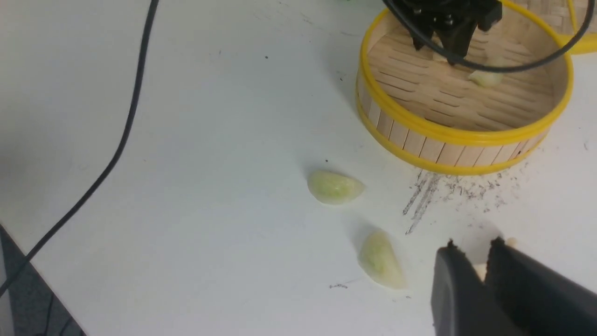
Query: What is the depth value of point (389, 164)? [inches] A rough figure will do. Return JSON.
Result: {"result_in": 18}
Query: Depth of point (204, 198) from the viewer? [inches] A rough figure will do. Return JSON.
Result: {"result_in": 18}
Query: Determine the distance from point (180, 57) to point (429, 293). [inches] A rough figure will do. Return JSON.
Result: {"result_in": 17}
